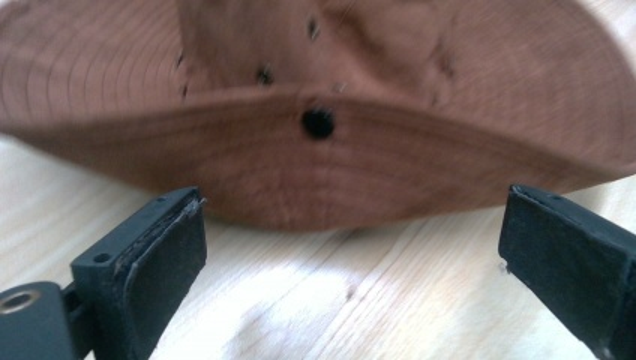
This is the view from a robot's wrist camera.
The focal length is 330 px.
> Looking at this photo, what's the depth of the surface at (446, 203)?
Its depth is about 0.147 m.
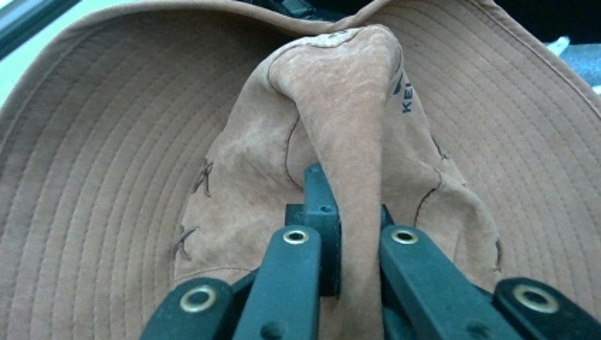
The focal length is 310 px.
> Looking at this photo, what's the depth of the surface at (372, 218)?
Its depth is about 0.080 m.
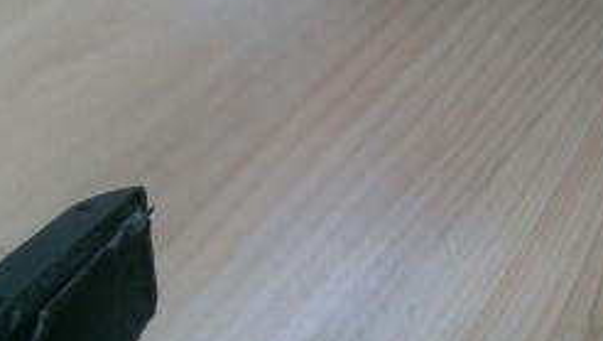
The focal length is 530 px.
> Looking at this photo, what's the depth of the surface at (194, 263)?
Its depth is about 0.202 m.
